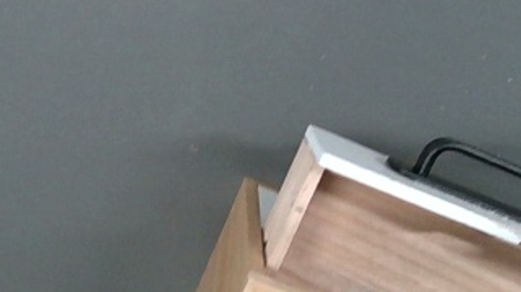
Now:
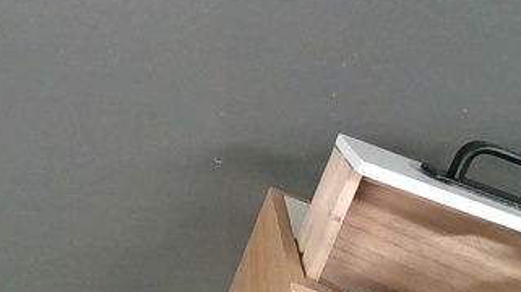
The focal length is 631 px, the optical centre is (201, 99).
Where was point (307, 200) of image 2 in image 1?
[276, 191]
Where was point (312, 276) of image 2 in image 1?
[272, 266]
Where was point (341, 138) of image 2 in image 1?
[310, 130]
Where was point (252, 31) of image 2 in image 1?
[232, 21]
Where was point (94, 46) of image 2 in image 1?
[75, 30]
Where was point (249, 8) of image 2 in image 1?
out of view
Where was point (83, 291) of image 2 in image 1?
[57, 272]
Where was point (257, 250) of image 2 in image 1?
[227, 239]
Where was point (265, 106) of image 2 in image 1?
[242, 96]
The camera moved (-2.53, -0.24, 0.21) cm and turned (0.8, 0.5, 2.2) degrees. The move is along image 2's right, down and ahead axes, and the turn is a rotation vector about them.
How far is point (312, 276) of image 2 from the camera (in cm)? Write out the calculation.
Same point in image 1: (272, 266)
Lens distortion: small
Corrected for the turn = (272, 266) rotated by (-0.8, -0.5, -2.2) degrees = (273, 273)
Parallax in x = 273 − 312 = -39 px
Pixels from centre = 273 − 201 = 72 px
Depth = (focal length × move right − pixels from centre × move ahead) ÷ parallax = (631 × (-2.53) − 72 × 0.21) ÷ (-39) = (-1596.43 − 15.12) ÷ (-39) = -1611.55 ÷ (-39) = 41.3 cm
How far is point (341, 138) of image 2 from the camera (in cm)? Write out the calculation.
Same point in image 1: (310, 130)
Lens distortion: small
Corrected for the turn = (310, 130) rotated by (-0.8, -0.5, -2.2) degrees = (306, 135)
Parallax in x = 306 − 341 = -35 px
Pixels from centre = 306 − 201 = 105 px
Depth = (focal length × move right − pixels from centre × move ahead) ÷ parallax = (631 × (-2.53) − 105 × 0.21) ÷ (-35) = (-1596.43 − 22.05) ÷ (-35) = -1618.48 ÷ (-35) = 46.2 cm
